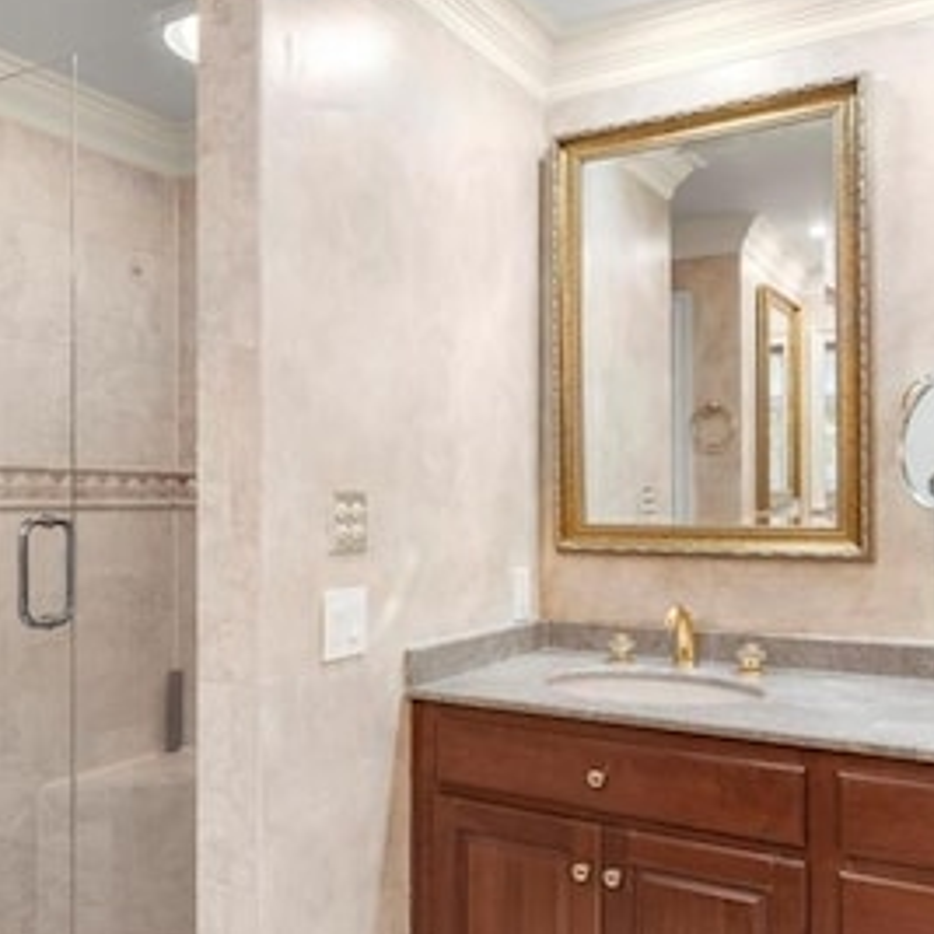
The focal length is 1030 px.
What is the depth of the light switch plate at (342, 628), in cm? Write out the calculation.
Opposite edges: (345, 586), (344, 660)
Physical size ≈ 13.8 cm
Apparent size = √((345 - 344)² + (660 - 586)²) = 74 px
Depth = focal length × physical size / apparent size = 1030 × 13.8 / 74 = 192.1 cm
